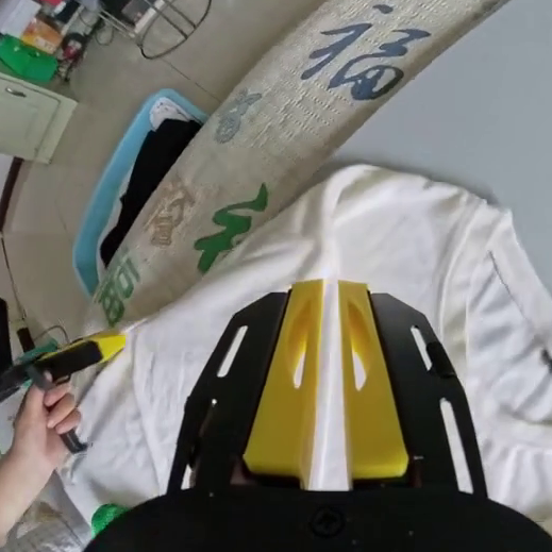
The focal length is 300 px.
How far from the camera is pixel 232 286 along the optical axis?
0.212m

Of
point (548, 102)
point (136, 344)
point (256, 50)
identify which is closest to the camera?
point (548, 102)

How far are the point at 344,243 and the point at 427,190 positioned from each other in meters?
0.059

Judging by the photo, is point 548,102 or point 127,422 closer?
point 548,102

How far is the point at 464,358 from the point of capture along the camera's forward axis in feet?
0.464

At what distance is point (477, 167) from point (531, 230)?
0.161 feet

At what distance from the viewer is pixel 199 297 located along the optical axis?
0.738 ft

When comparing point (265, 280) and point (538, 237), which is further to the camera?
point (265, 280)

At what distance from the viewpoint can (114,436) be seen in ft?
0.938

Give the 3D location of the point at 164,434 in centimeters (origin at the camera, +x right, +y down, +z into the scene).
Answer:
(-10.9, 14.3, 24.7)

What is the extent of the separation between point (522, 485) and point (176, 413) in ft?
0.900

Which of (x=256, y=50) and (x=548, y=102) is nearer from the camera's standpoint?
(x=548, y=102)

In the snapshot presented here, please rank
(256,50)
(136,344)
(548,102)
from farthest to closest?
(256,50) > (136,344) > (548,102)

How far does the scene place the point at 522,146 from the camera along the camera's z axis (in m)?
0.132

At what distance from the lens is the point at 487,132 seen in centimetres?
14.1

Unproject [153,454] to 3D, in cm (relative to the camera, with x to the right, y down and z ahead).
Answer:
(-12.8, 17.2, 25.6)

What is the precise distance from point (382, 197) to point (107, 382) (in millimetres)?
311

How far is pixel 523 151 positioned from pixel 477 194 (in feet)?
0.153

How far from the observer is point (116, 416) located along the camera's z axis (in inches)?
11.05

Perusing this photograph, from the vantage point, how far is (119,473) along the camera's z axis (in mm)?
289

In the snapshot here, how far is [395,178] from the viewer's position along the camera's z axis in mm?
162

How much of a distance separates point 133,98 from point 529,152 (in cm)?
149.5

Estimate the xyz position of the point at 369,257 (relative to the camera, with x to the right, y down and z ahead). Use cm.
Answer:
(5.6, -1.1, 17.3)
